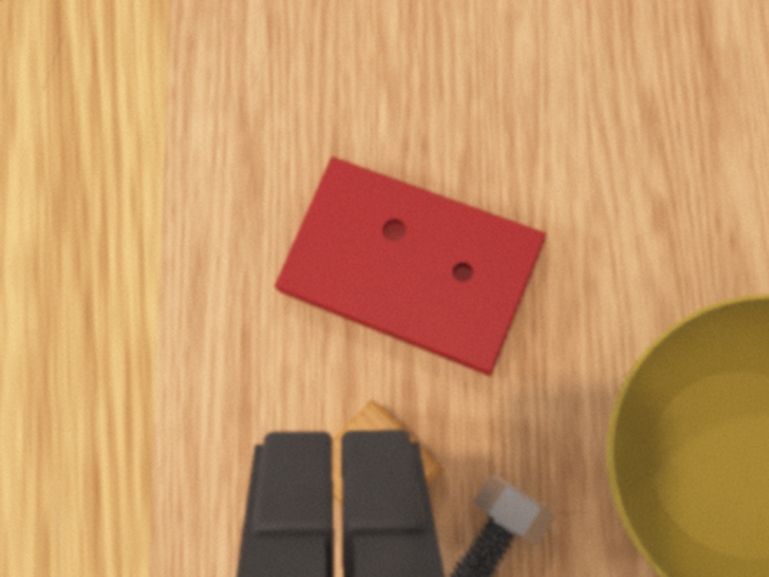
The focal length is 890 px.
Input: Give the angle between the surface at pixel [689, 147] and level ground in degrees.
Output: ~0 degrees
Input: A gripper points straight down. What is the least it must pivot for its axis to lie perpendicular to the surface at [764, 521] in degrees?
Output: ~0 degrees
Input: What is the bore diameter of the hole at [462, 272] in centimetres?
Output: ~0.6 centimeters
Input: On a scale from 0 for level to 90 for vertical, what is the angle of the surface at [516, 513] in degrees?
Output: ~0 degrees
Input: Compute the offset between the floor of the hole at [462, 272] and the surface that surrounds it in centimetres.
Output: ~0.6 centimeters
